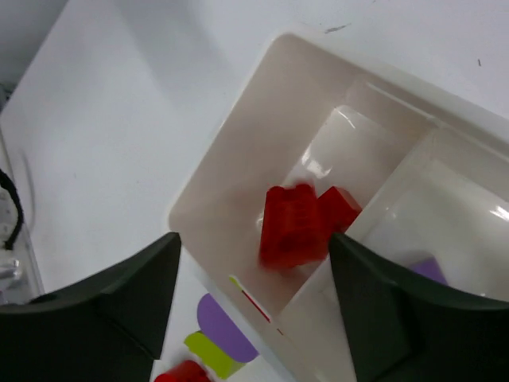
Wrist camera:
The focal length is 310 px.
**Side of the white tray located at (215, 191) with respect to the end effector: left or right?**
Left.

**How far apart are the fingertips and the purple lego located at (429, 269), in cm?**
11.5 centimetres.

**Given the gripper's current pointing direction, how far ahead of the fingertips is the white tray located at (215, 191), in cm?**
5.6 centimetres.

